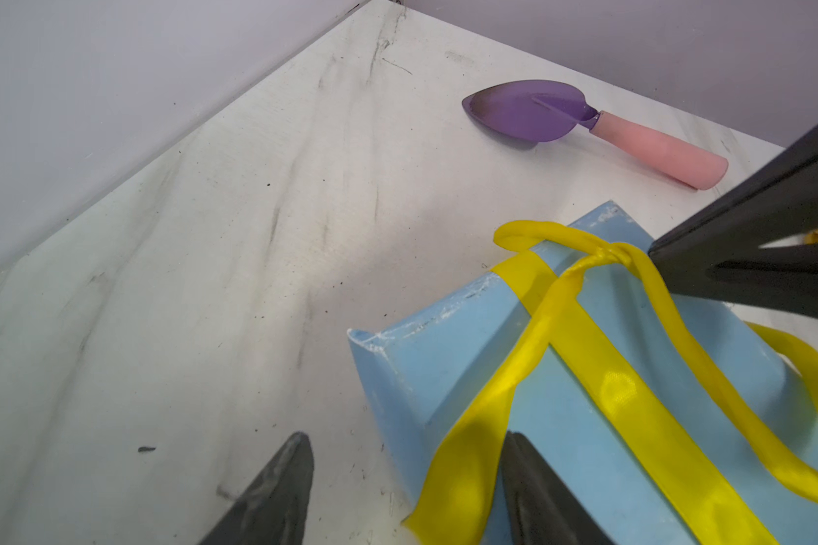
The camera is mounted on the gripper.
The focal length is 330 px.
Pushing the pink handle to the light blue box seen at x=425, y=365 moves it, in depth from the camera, closer
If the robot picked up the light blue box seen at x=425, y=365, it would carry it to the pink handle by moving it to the right in the frame.
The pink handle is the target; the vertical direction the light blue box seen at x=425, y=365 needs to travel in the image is up.
